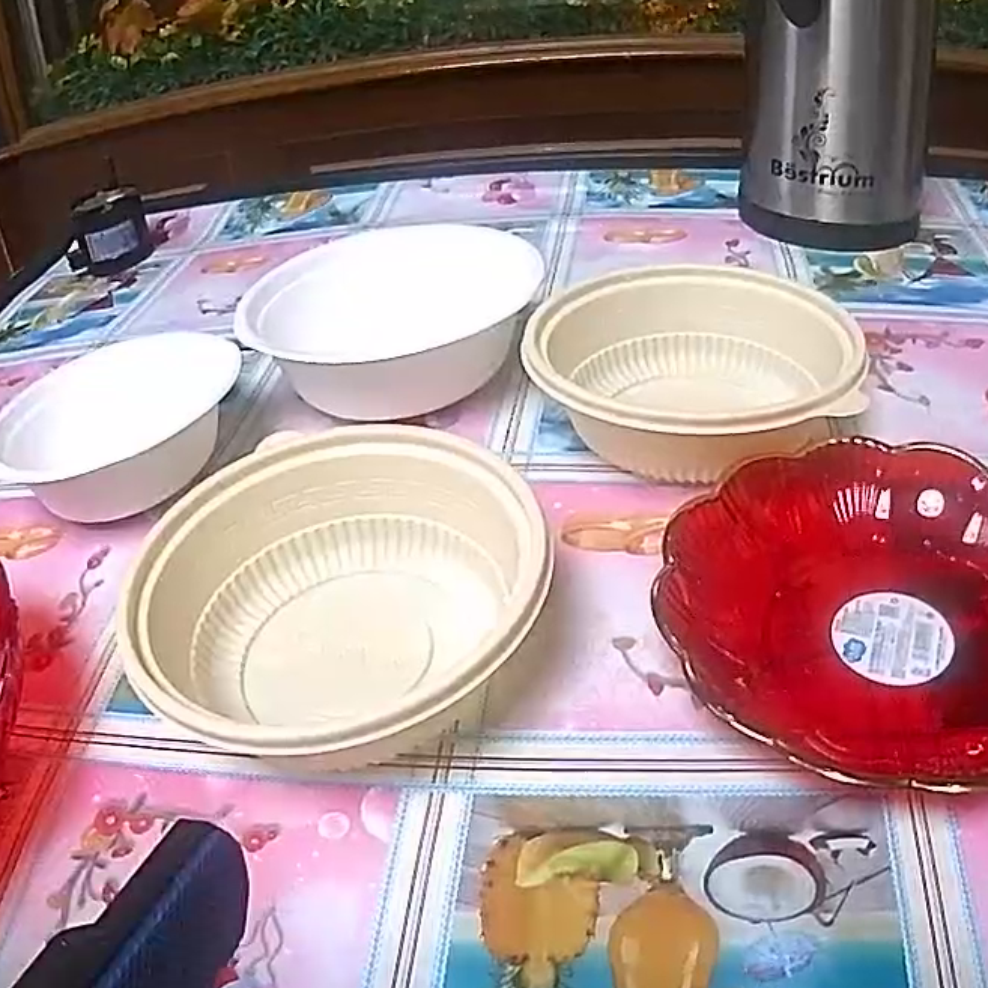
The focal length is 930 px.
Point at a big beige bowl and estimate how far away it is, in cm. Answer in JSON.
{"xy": [339, 585], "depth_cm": 34.0}
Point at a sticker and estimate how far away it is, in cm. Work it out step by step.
Position in the image: (892, 614)
Opposite edges: (832, 632), (955, 646)
Apparent size = √((955 - 832)² + (646 - 632)²) = 124 px
True size ≈ 4.4 cm
Distance from the camera = focal length × true size / apparent size = 930 × 4.4 / 124 = 33.0 cm
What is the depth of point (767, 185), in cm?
56.3
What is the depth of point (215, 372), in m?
0.39
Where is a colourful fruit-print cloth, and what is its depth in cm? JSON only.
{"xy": [644, 969], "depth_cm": 22.8}
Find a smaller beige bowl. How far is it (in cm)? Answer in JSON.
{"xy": [689, 366], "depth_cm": 44.3}
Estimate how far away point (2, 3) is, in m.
1.08
